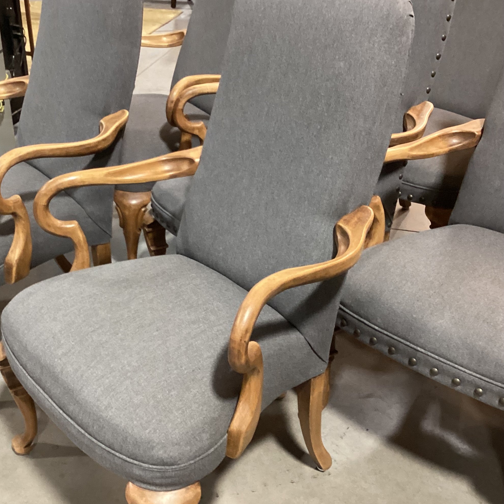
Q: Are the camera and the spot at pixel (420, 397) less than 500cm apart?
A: Yes.
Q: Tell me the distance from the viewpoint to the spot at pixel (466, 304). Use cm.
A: Its depth is about 179cm.
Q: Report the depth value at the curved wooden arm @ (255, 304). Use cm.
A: The camera is 155cm from the curved wooden arm @ (255, 304).
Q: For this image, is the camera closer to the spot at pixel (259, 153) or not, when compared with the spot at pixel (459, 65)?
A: Yes.
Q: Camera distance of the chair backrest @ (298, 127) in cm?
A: About 176cm.
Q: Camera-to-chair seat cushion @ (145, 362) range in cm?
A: Looks like 167cm.
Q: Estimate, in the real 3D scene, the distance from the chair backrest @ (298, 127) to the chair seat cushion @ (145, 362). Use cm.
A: Roughly 53cm.
